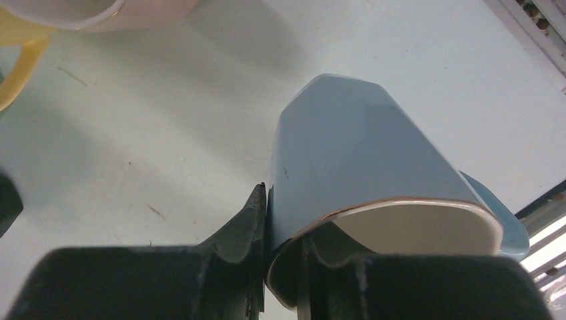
What is the true 3D distance from pixel (x=157, y=268) to pixel (x=362, y=180)? Tell me briefly. 0.064 metres
Measure pixel (x=503, y=97) to pixel (x=340, y=165), straight line. Tell me briefly. Approximately 0.220 metres.
what is distance of pixel (x=340, y=165) to the camera
Answer in a sentence. That's 0.090 metres.
Would you say pixel (x=157, y=268) lies more than 0.05 metres from where the camera is? True or false? False
